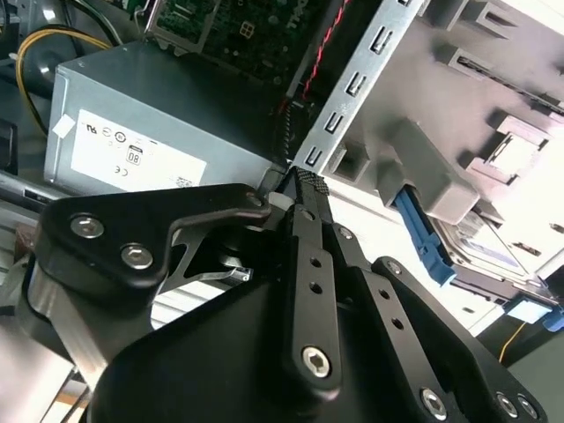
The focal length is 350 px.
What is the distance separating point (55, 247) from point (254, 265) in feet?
0.189

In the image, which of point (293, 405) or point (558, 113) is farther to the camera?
point (558, 113)

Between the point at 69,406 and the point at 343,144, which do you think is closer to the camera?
the point at 343,144

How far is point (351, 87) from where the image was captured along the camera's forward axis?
0.565ft

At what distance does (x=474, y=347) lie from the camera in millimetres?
90

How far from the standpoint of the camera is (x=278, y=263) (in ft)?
0.345

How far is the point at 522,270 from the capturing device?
28.9cm

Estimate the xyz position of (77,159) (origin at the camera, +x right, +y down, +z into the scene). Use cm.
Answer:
(-12.7, -3.1, 21.7)

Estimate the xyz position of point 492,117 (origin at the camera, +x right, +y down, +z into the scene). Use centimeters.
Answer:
(20.9, -9.1, 34.2)

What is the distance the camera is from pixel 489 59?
0.314 metres

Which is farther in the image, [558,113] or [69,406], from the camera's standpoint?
[69,406]

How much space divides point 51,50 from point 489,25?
387mm

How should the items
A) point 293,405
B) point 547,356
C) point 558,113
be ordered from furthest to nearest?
point 547,356
point 558,113
point 293,405

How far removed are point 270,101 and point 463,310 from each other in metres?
0.411

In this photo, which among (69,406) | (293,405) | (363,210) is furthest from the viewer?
(69,406)

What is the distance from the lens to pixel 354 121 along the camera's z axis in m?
0.353

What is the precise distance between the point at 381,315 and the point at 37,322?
80 mm

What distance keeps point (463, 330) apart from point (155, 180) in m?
0.189

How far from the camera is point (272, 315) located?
0.079m

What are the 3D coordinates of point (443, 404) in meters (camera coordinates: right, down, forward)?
(0.031, 0.037, 0.066)

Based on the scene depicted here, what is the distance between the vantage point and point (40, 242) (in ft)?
0.228

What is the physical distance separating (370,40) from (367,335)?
0.134 meters

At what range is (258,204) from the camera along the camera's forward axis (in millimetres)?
113
